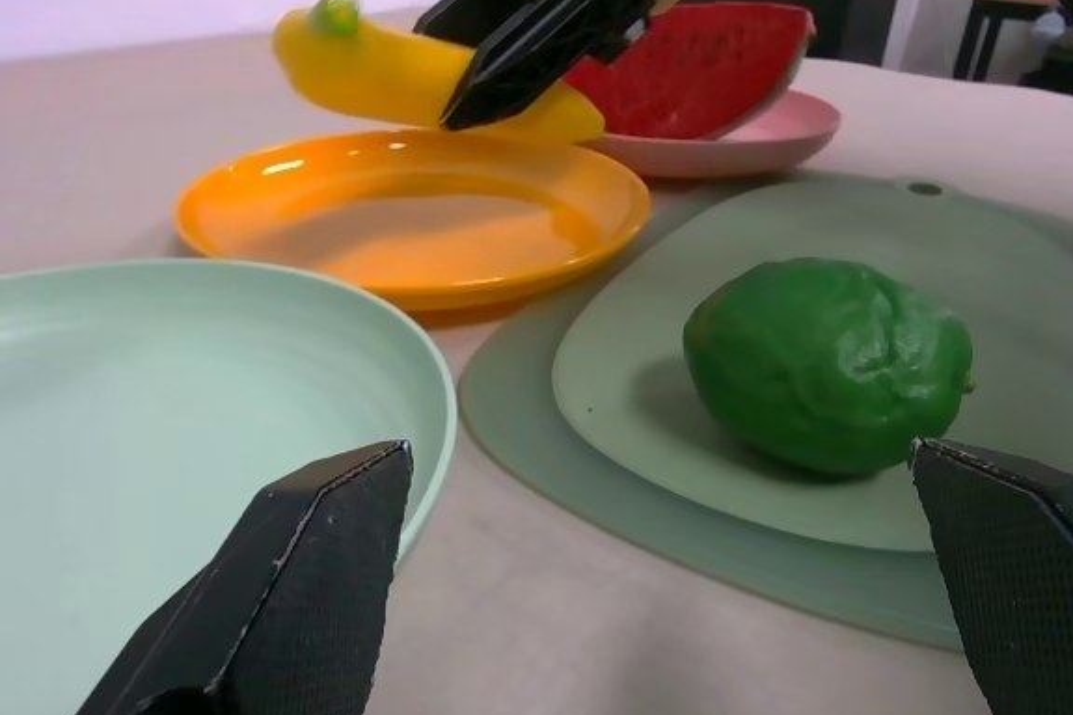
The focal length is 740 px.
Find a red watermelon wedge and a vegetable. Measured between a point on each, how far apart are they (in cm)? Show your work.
Red watermelon wedge: pixel (710, 64), depth ≈ 40.4 cm
Vegetable: pixel (822, 360), depth ≈ 16.5 cm
Difference in the image plane ≈ 17.9 cm
Depth difference = 40.4 - 16.5 = 23.9 cm
Total distance = √(difference in the image plane² + depth difference²) = √(17.9² + 23.9²) = 29.9 cm
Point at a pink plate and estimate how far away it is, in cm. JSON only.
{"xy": [772, 146], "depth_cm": 37.3}
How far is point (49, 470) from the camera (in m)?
0.181
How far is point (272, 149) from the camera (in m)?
0.337
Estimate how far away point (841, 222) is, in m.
0.347
